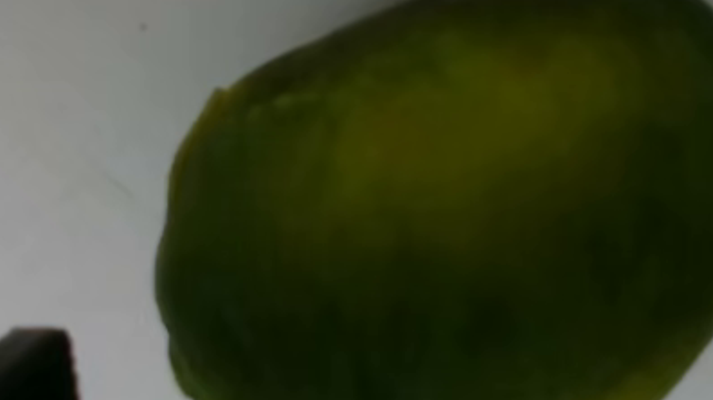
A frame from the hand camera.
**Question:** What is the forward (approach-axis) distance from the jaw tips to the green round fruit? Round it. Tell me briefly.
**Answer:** Estimated 1 cm.

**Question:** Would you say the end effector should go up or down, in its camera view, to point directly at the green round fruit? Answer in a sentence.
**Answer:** The answer is up.

